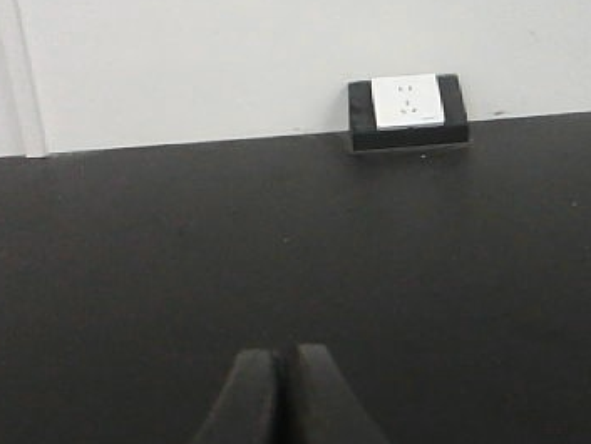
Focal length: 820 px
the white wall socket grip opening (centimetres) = 8.5
